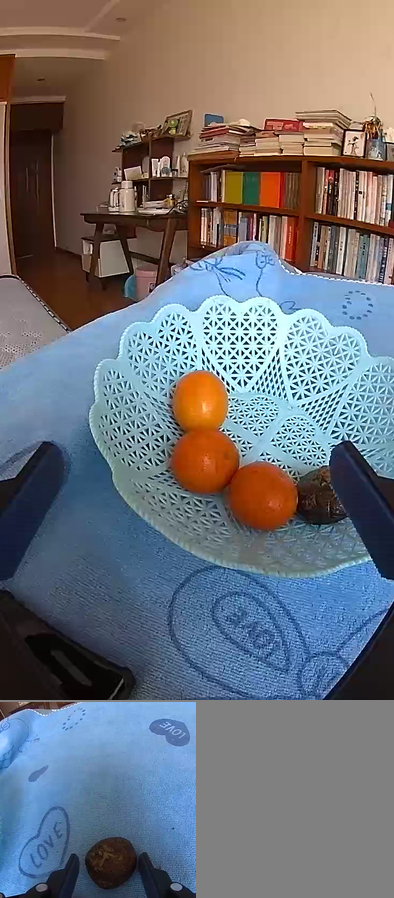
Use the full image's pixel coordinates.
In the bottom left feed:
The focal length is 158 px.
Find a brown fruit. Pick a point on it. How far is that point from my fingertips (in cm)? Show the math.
Where the fingertips would meet: at (110, 860), depth ≈ 12.9 cm
Brown fruit: at (110, 862), depth ≈ 11.0 cm
Forward = object depth - fingertip depth = 11.0 - 12.9 = -1.9 cm
Right of the fingertips ≈ 0.0 cm
Down from the fingertips ≈ -0.4 cm
Distance = √(forward² + right² + down²) = √((-1.9)² + 0.0² + (-0.4)²) = 1.9 cm
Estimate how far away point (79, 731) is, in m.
0.262
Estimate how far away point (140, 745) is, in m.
0.197
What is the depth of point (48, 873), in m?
0.137
